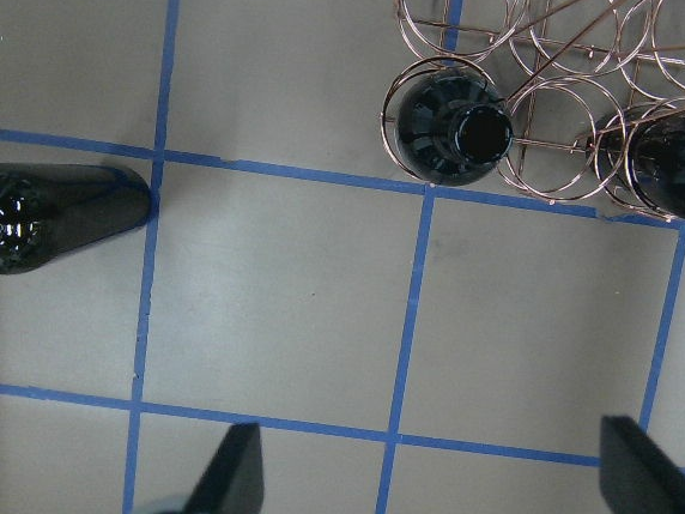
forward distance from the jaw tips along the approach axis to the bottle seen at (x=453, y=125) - 3.9 inches
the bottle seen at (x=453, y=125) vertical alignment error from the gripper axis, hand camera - up: 3.8 inches
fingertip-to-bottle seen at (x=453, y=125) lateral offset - right: 0.7 inches
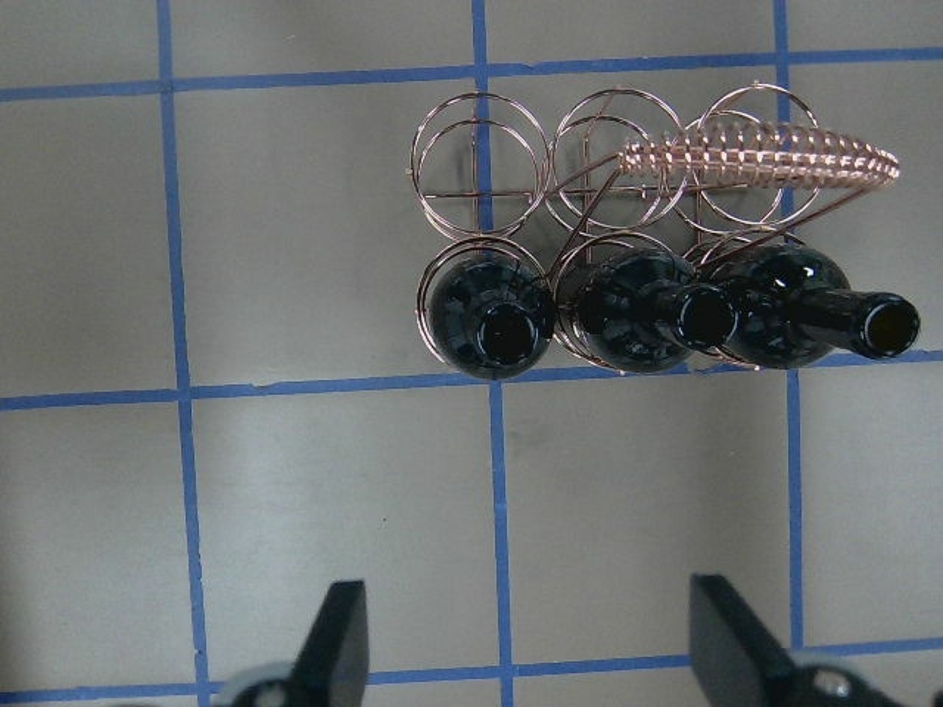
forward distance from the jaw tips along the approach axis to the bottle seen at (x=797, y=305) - 7.9 inches
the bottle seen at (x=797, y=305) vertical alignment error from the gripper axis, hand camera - up: 2.6 inches
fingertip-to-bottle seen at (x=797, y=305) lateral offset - right: 6.1 inches
